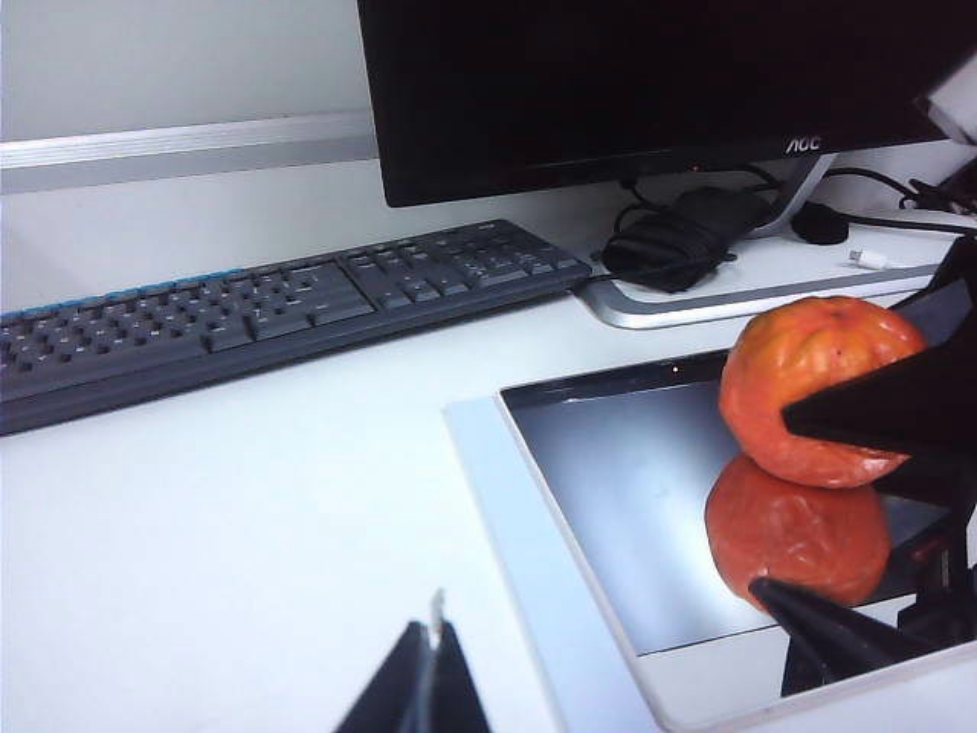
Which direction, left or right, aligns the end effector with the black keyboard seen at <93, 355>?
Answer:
Left
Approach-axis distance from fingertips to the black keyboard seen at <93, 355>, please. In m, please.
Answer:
0.260 m
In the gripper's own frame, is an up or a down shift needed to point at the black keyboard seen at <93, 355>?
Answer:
Down
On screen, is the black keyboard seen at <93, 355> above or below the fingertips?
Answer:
Above
